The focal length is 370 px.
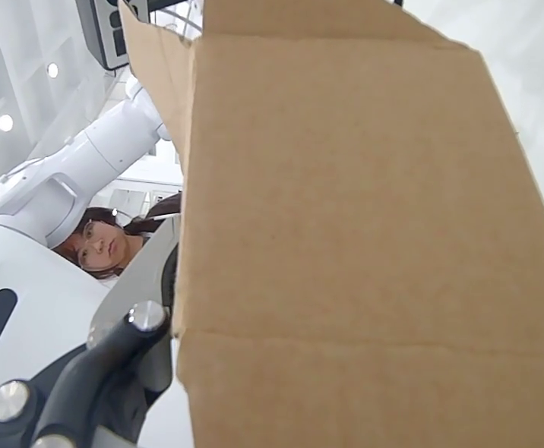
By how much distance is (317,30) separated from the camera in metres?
0.093

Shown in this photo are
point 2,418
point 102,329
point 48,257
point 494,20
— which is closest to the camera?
point 2,418

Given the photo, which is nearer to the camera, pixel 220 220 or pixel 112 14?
pixel 220 220

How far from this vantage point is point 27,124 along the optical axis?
4953 millimetres

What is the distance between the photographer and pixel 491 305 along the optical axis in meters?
0.070

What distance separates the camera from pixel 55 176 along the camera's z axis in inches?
19.46

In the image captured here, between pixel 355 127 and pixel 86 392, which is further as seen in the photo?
pixel 355 127

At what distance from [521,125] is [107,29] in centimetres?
30.2

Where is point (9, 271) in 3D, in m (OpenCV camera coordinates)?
(-0.289, 0.053, 0.352)

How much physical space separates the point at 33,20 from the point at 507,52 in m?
6.514

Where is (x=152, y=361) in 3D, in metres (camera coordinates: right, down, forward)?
(-0.026, 0.030, 0.076)

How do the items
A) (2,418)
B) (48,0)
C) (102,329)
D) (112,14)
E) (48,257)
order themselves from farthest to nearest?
(48,0), (48,257), (112,14), (102,329), (2,418)

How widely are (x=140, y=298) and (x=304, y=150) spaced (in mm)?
54

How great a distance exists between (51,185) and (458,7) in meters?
0.555

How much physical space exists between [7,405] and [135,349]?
1.07 inches

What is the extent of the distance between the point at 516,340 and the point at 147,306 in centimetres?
7.2

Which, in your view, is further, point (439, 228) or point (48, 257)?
point (48, 257)

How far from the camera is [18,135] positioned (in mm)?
4865

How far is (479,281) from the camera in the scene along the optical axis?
0.072 m

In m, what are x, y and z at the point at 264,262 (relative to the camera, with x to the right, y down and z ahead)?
(-0.002, 0.007, 0.067)

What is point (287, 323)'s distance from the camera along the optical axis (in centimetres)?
6.3

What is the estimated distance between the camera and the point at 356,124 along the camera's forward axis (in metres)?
0.084

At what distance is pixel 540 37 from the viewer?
276 mm
